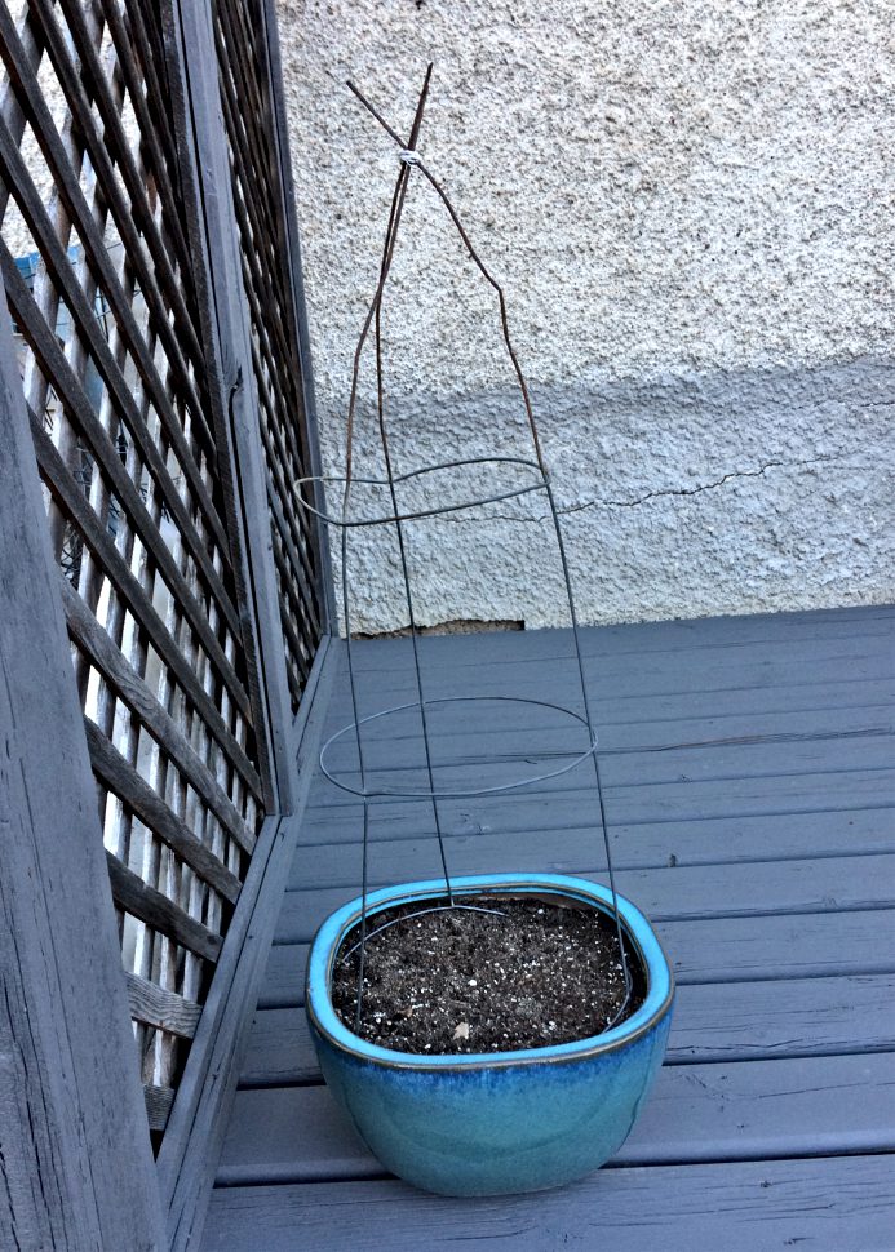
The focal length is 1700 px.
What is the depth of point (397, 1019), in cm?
172.8
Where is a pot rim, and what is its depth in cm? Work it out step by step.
Location: (486, 1060)
Opposite edges: (308, 980), (669, 967)
Span in pixels = √((669 - 308)² + (980 - 967)²) = 361 px
True span ≈ 36.6 cm
Depth = focal length × true span / span in pixels = 1700 × 36.6 / 361 = 172.4 cm
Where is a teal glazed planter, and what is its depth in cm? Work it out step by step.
Location: (495, 1088)
Opposite edges: (327, 1080), (663, 1055)
Span in pixels = √((663 - 327)² + (1080 - 1055)²) = 337 px
True span ≈ 32.1 cm
Depth = focal length × true span / span in pixels = 1700 × 32.1 / 337 = 161.9 cm
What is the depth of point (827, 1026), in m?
1.925
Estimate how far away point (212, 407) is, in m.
2.293
